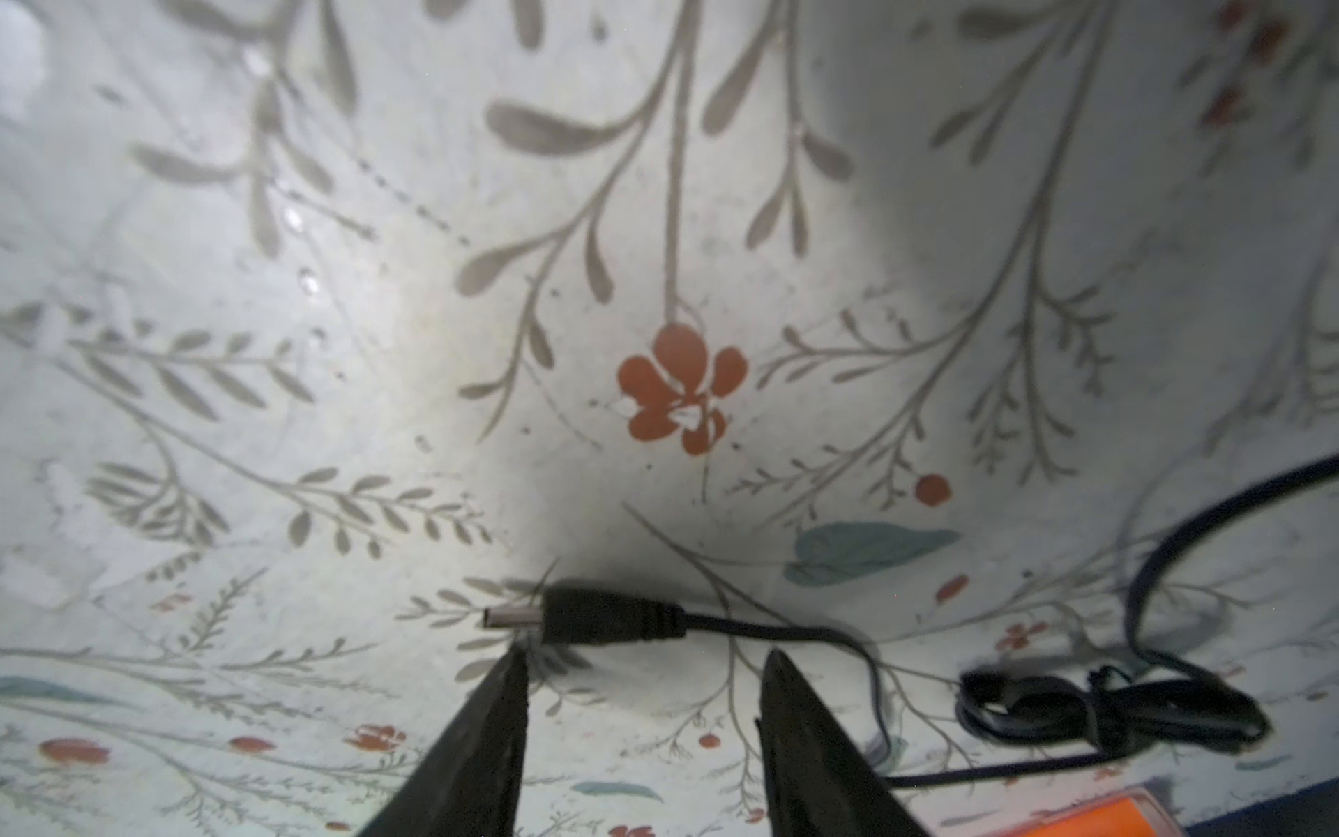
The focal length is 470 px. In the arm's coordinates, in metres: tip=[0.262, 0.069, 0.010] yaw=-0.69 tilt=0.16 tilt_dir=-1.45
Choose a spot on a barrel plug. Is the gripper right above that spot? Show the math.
Barrel plug: pixel (579, 619)
Going straight down, the gripper lands at: (638, 654)
Error right in the image ≈ -0.011 m
Error up in the image ≈ 0.018 m
Image right, in the arm's axes = (cos(yaw), sin(yaw)) = (cos(-0.69), sin(-0.69)) = (0.771, -0.637)
Image up, in the arm's axes = (-sin(yaw), cos(yaw)) = (0.637, 0.771)
Move = error right * image right + error up * image up = -0.011 * (0.771, -0.637) + 0.018 * (0.637, 0.771) = (0.003, 0.021) m
Goal = tip + move = (0.262, 0.069) + (0.003, 0.021) = (0.265, 0.090) m
Length of the move = sqrt(0.003^2 + 0.021^2) = 0.021 m
Lined up (within 0.02 m)? 0.021 >= 0.02, so no
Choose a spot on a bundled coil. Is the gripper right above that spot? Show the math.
Bundled coil: pixel (1174, 713)
Going straight down, the gripper lands at: (638, 654)
Error right in the image ≈ 0.120 m
Error up in the image ≈ -0.019 m
Image right, in the arm's axes = (cos(yaw), sin(yaw)) = (cos(-0.69), sin(-0.69)) = (0.771, -0.637)
Image up, in the arm's axes = (-sin(yaw), cos(yaw)) = (0.637, 0.771)
Move = error right * image right + error up * image up = 0.120 * (0.771, -0.637) + (-0.019) * (0.637, 0.771) = (0.080, -0.091) m
Goal = tip + move = (0.262, 0.069) + (0.080, -0.091) = (0.342, -0.022) m
Length of the move = sqrt(0.080^2 + (-0.091)^2) = 0.121 m
Lined up (within 0.02 m)? 0.121 >= 0.02, so no
